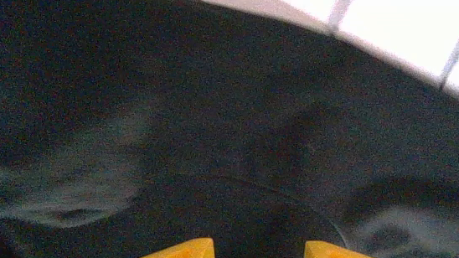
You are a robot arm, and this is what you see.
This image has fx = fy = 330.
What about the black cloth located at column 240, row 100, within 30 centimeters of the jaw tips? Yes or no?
Yes.
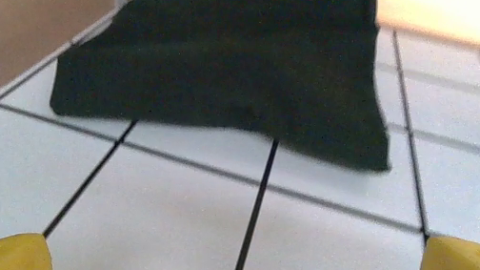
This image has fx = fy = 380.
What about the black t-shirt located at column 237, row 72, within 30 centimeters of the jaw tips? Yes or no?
Yes.
